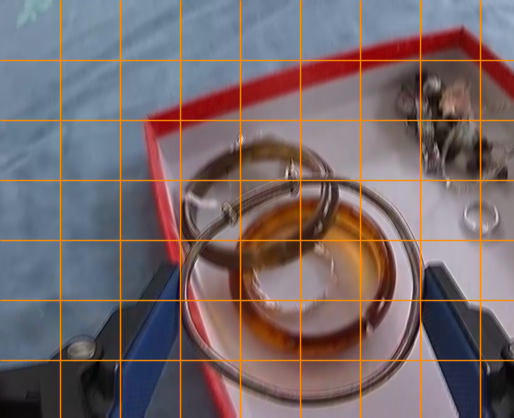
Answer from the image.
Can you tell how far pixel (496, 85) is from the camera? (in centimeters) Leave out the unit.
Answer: 20.2
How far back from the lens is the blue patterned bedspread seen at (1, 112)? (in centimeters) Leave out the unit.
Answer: 26.4
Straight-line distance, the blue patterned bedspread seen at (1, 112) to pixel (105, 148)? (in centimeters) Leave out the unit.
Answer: 12.2
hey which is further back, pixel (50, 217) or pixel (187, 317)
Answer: pixel (50, 217)
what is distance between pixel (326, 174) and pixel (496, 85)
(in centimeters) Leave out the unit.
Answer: 12.1
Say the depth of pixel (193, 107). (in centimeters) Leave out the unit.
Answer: 20.4
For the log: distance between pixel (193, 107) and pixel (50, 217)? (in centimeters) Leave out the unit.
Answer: 10.1
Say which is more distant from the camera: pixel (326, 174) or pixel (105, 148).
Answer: pixel (105, 148)
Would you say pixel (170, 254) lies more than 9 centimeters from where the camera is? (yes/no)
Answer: yes
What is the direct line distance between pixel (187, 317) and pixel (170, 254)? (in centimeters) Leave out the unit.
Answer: 5.4
